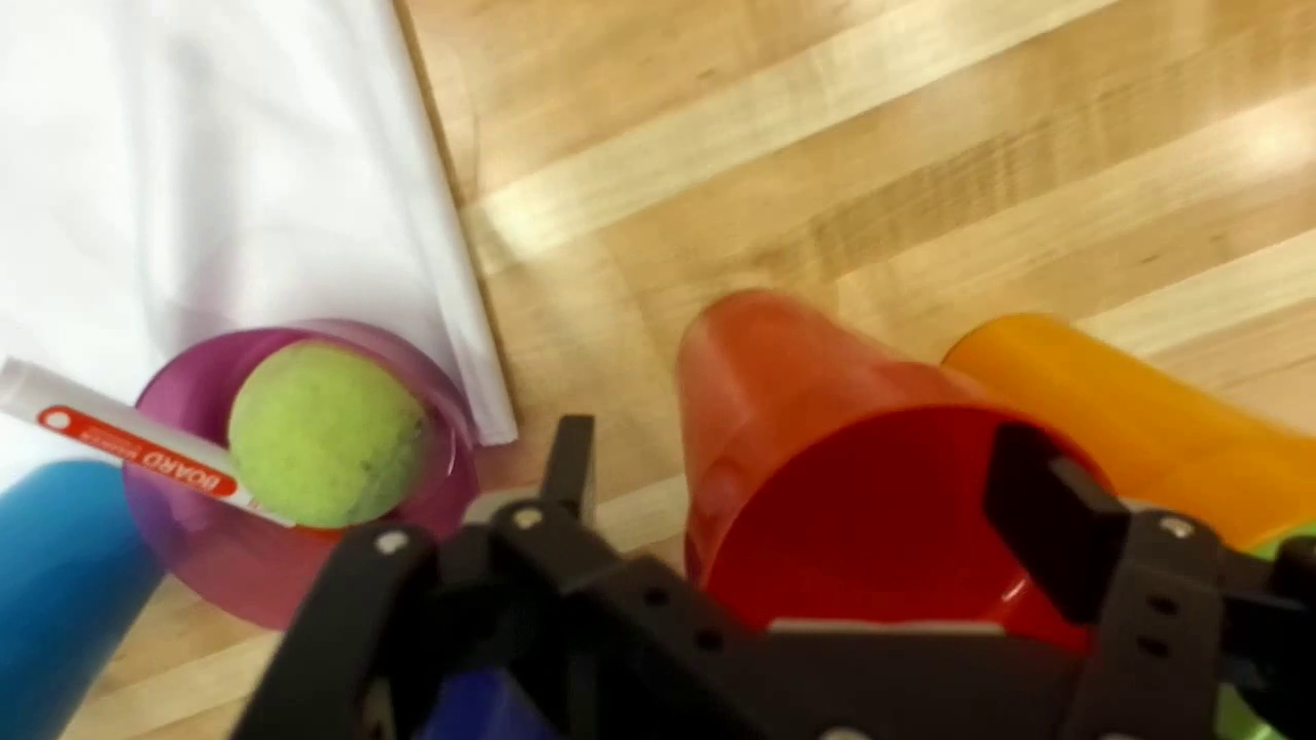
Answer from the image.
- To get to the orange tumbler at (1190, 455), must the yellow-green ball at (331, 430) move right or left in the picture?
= right
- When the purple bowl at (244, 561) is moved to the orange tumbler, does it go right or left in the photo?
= right
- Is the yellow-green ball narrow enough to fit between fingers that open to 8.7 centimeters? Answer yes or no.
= yes
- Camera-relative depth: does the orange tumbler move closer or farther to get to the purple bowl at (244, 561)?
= farther
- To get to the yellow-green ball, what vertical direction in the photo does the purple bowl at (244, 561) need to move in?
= up
